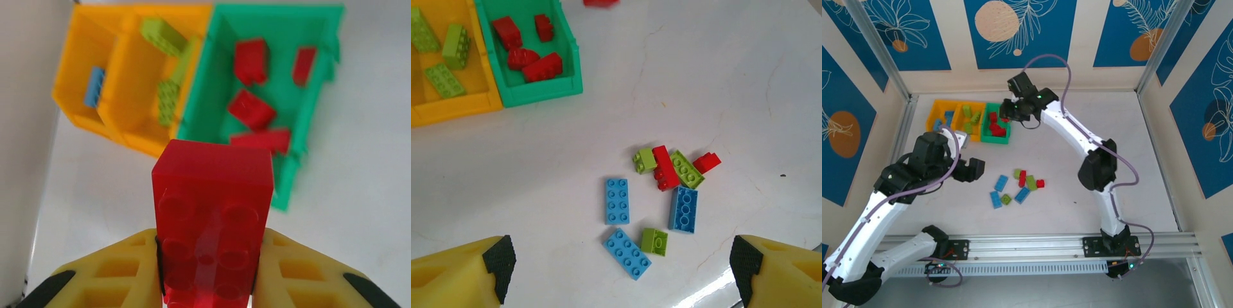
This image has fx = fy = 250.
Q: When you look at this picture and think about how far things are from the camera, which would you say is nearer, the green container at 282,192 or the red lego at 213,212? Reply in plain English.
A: From the camera's viewpoint, the closer of the green container at 282,192 and the red lego at 213,212 is the red lego.
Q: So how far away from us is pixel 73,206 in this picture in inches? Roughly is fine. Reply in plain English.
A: In camera coordinates, pixel 73,206 has a depth of 18 inches.
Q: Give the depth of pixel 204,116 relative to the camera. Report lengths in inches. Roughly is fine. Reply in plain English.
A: From the viewpoint of this photo, pixel 204,116 is 11 inches away.
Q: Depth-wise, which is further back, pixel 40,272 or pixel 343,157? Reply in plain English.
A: When pixel 40,272 and pixel 343,157 are compared by camera distance, the farther is pixel 40,272.
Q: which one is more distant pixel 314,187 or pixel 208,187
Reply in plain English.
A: Out of pixel 314,187 and pixel 208,187, the one further from the camera is pixel 314,187.
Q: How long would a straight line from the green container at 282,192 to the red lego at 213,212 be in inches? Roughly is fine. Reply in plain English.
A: The green container at 282,192 and the red lego at 213,212 are 7 inches apart.
